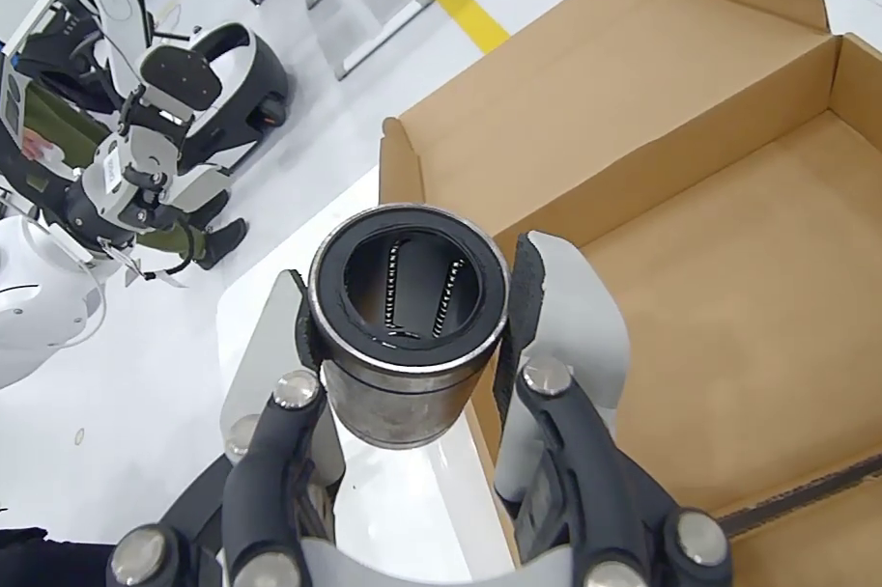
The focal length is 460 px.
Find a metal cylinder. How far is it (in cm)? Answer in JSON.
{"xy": [408, 289], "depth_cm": 13.6}
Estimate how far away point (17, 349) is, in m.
0.383
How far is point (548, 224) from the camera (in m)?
0.341
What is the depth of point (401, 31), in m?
1.712
